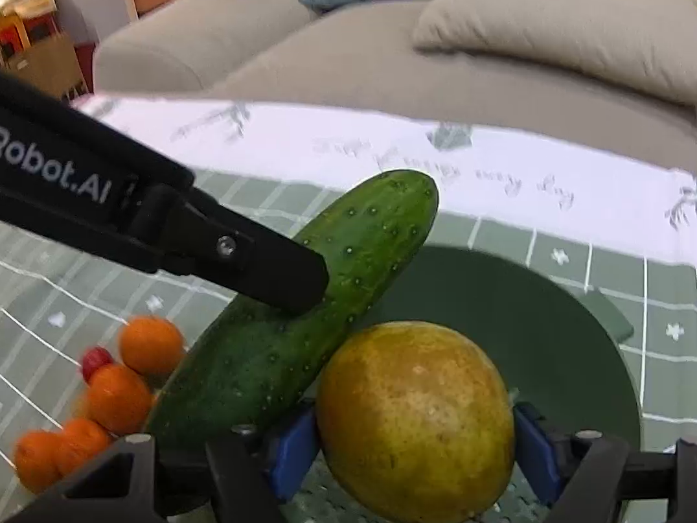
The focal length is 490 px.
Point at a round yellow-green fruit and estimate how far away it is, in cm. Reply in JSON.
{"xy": [416, 428], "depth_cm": 10.8}
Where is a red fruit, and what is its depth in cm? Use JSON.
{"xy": [95, 358], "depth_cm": 28.4}
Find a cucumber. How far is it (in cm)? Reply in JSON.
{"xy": [257, 358], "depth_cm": 13.3}
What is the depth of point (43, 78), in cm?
133.3
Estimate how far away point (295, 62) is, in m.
0.660
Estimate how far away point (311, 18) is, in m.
0.867
